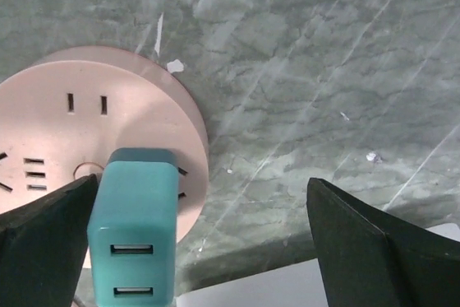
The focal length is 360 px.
In a per-half count of items, which half's total, left or right, does the round pink socket hub add to?
[A] right
[B] left
[B]
Seen through the back of a slide of this image, which side holds the round pink socket hub, left or right?
[A] right
[B] left
[A]
If this photo were flipped upside down, would the round pink socket hub appear above the teal plug?
[A] no
[B] yes
[A]
When handing tools across in bottom-to-top image order, which of the teal plug or the round pink socket hub passes over last?
[A] the round pink socket hub
[B] the teal plug
[A]
